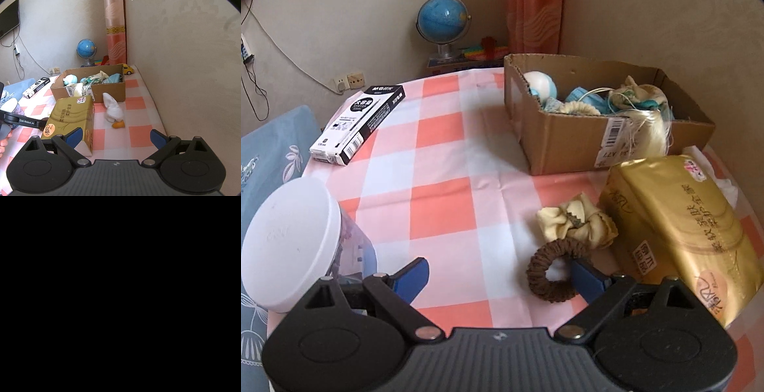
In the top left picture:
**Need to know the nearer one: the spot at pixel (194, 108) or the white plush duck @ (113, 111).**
the spot at pixel (194, 108)

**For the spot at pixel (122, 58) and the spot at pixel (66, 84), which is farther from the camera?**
the spot at pixel (122, 58)

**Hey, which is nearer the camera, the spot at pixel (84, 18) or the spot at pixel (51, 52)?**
the spot at pixel (84, 18)

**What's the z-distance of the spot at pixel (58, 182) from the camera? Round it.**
4cm

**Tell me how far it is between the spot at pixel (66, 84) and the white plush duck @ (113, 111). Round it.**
23cm

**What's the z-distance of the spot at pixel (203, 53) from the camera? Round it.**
10cm

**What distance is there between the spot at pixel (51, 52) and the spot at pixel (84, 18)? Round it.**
60cm

